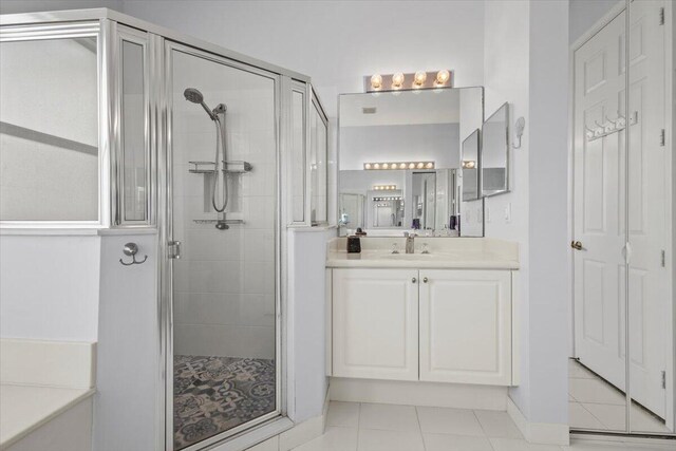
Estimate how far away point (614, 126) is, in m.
1.97
